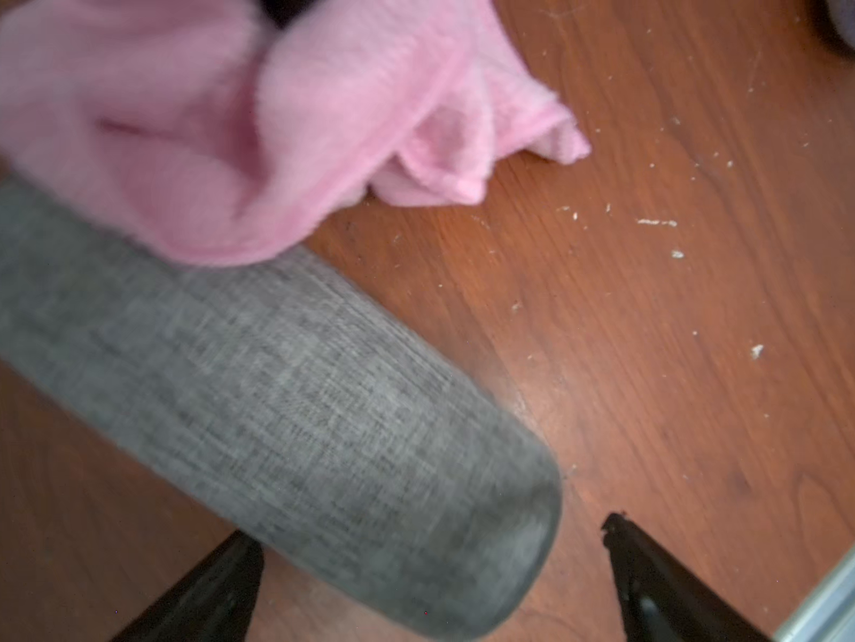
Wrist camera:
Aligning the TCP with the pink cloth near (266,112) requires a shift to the left.
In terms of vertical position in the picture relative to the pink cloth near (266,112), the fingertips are further down.
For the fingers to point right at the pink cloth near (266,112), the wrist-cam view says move up.
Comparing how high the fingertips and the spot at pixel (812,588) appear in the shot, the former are higher.
